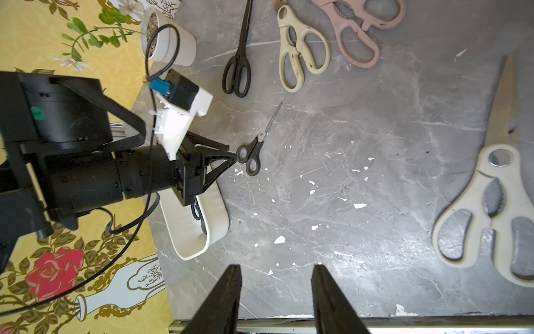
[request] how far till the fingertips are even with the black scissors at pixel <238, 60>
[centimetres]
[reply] 34.4 centimeters
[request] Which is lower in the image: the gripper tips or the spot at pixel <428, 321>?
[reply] the spot at pixel <428, 321>
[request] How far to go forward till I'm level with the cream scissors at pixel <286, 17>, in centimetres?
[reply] 29.5 centimeters
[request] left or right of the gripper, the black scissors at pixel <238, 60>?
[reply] left
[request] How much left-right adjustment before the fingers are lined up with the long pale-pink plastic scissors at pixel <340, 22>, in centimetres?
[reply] 9.1 centimeters to the right
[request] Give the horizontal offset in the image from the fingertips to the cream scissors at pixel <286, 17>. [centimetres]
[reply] 2.1 centimeters to the right
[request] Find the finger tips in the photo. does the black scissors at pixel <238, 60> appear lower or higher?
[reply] higher
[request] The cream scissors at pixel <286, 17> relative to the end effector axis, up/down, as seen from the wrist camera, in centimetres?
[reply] 15.2 centimeters up
